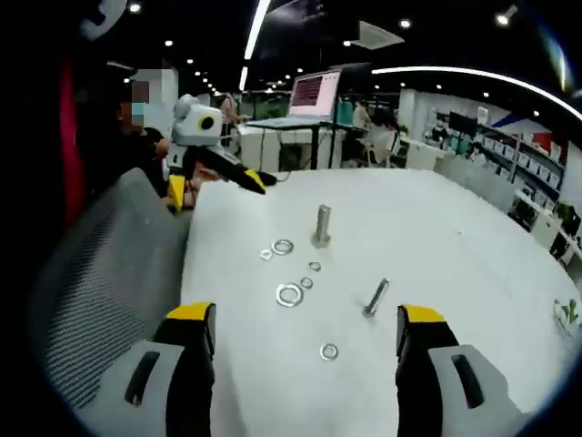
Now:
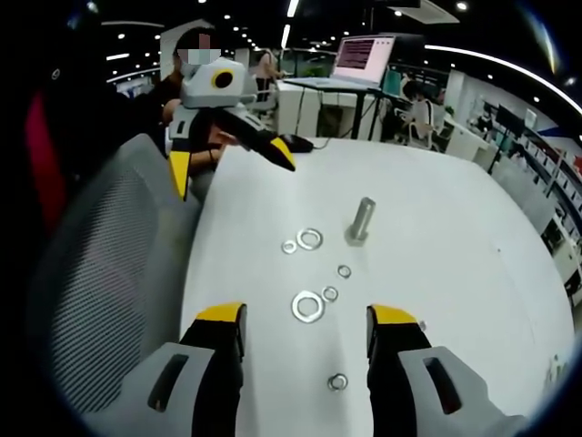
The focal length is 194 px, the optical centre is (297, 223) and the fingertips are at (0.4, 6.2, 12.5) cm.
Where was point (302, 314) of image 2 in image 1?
[284, 300]
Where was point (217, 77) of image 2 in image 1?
[203, 121]
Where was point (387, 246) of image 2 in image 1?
[350, 245]
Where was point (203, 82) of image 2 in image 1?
[192, 124]
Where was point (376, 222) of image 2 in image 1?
[336, 227]
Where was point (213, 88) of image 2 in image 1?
[199, 130]
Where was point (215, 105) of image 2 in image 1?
[200, 144]
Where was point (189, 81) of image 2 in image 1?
[181, 123]
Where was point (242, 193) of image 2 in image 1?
[221, 218]
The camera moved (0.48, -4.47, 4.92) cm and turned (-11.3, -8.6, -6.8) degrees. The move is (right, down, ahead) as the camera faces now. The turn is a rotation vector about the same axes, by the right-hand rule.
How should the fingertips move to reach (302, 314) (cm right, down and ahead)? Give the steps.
Match in image 1: (284, 300)
Lens distortion: small
Without the rotation = (284, 300) rotated by (11.3, 8.6, 6.8) degrees = (307, 258)
Disparity in y = 258 - 314 = -56 px
Pixels from centre = 258 - 223 = 35 px
Depth = (focal length × move down - pixels from centre × move ahead) / disparity = (194 × (-4.47) - 35 × 4.92) / (-56) = (-867.18 - 172.2) / (-56) = -1039.38 / (-56) = 18.6 cm
Right of the camera ≈ 0.5 cm
Down from the camera ≈ 9.5 cm
Offset = (right, down, depth) - fingertips = (0.5, 9.5, 18.6) - (0.4, 6.2, 12.5) = (0.1, 3.3, 6.1) cm
Would the fingertips close on that exact spot? no
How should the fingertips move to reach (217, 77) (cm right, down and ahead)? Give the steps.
Match in image 1: (203, 121)
Lens distortion: noticeable, but triangulation still works here
Without the rotation = (203, 121) rotated by (11.3, 8.6, 6.8) degrees = (242, 64)
Disparity in x = 242 - 217 = 25 px
Pixels from centre = 242 - 297 = -55 px
Depth = (focal length × move right - pixels from centre × move ahead) / disparity = (194 × 0.48 - (-55) × 4.92) / 25 = (93.12 - (-270.6)) / 25 = 363.72 / 25 = 14.5 cm
Right of the camera ≈ -8.2 cm
Down from the camera ≈ -15.0 cm
Offset = (right, down, depth) - fingertips = (-8.2, -15.0, 14.5) - (0.4, 6.2, 12.5) = (-8.6, -21.2, 2.0) cm
Would the fingertips close on that exact spot? no
